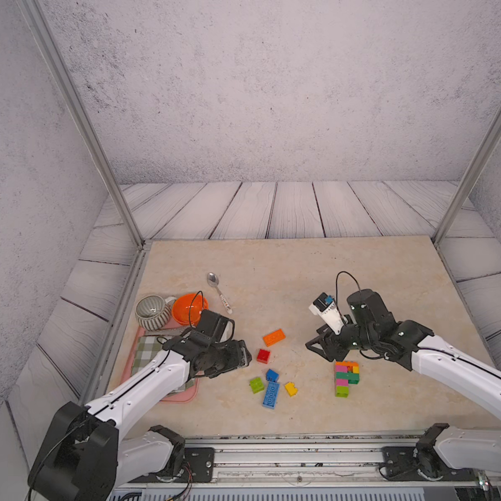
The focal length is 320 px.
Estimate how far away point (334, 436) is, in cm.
81.2
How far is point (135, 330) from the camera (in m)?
0.972
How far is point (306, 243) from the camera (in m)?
1.234
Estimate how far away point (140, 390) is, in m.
0.494
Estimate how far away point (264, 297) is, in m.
1.078
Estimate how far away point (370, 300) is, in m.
0.616
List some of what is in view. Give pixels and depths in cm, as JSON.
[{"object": "orange long lego brick", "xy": [278, 335], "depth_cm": 96.8}, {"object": "long blue lego brick", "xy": [272, 390], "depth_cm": 84.7}, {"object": "red lego brick", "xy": [263, 355], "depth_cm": 91.3}, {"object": "lime lego brick", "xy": [257, 385], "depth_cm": 85.9}, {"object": "metal spoon", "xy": [212, 278], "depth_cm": 109.5}, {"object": "yellow lego brick", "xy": [292, 390], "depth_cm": 85.6}]
